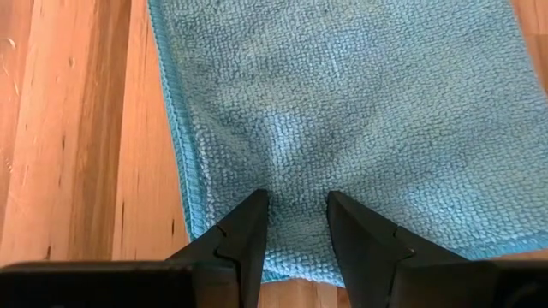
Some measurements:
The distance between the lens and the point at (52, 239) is 10.2 cm.
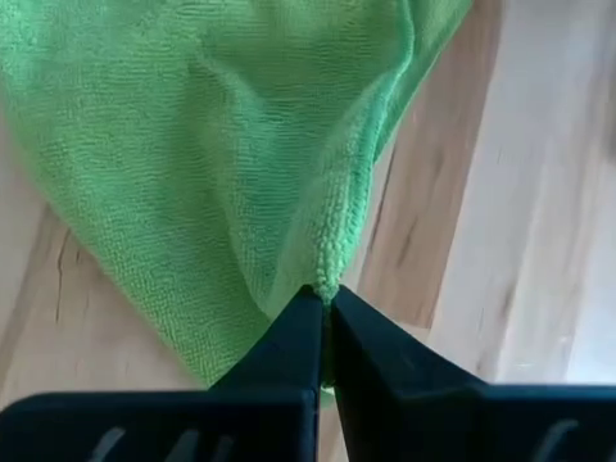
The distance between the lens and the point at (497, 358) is 22.6 cm.
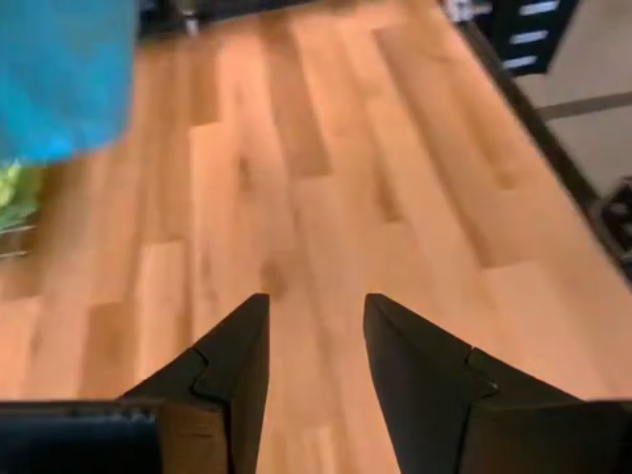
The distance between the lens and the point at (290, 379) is 28.9 cm.
